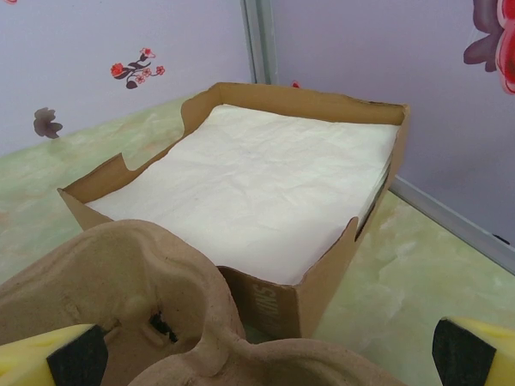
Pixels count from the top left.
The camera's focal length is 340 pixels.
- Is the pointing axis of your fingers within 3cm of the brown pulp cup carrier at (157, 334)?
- no
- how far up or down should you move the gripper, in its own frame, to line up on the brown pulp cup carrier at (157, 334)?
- 5.4cm down
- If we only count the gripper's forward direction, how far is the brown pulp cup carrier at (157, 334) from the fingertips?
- 5.4cm
